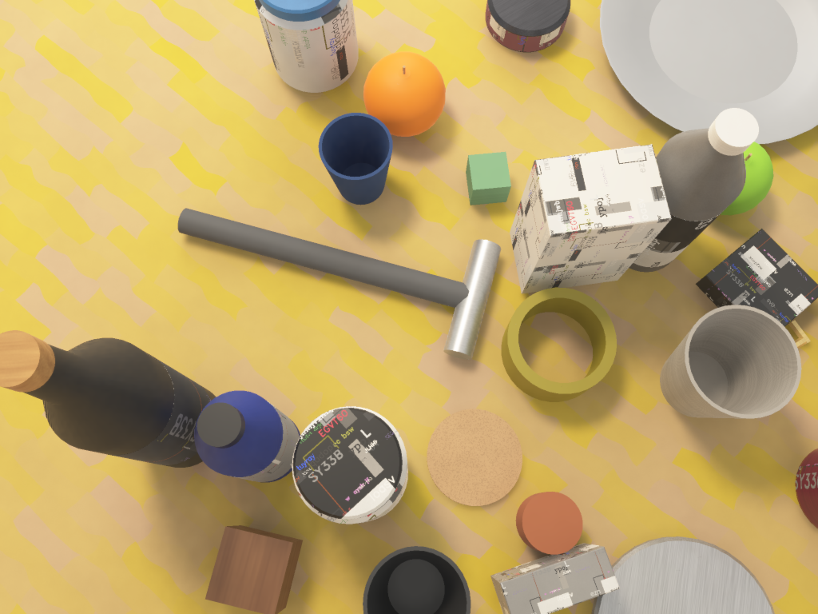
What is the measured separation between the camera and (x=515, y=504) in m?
0.654

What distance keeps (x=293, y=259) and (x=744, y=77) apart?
0.496m

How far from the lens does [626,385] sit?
0.682 meters

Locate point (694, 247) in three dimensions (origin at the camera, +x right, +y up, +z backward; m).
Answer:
(0.277, 0.058, -0.717)

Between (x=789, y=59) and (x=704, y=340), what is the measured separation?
0.333 meters

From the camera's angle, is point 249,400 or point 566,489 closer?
point 249,400

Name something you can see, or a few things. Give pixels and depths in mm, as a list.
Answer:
- box (761,280): 680 mm
- block (488,178): 698 mm

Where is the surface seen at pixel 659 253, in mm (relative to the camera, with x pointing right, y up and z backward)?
(224, 47, -661)

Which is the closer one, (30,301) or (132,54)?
(30,301)

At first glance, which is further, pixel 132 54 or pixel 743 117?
pixel 132 54

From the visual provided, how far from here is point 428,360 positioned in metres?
0.689

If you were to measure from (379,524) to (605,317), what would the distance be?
0.268m

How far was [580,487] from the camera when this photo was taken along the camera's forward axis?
657mm

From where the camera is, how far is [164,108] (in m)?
0.761

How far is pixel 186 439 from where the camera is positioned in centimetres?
57.9

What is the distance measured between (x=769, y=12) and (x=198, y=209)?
629 mm

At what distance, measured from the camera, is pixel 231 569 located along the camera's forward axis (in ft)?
1.926

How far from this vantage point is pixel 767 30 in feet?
2.551
